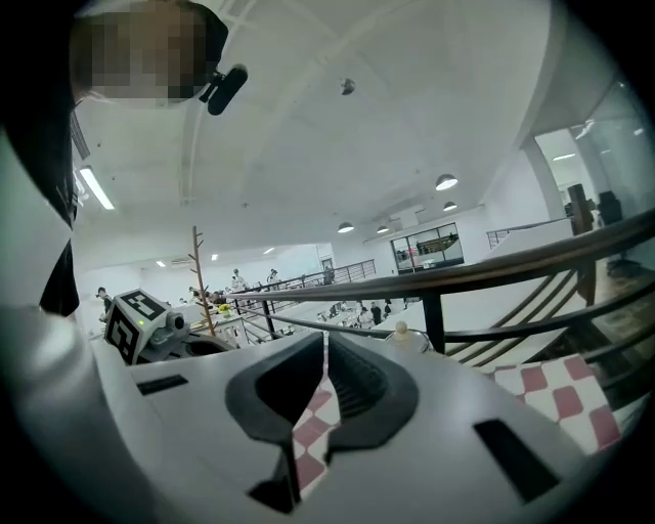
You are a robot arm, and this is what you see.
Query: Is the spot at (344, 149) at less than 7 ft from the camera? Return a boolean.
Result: false
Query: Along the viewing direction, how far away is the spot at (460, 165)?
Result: 10.7 ft
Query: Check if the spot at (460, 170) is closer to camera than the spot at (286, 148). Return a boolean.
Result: false
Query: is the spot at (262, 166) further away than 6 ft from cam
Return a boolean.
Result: true
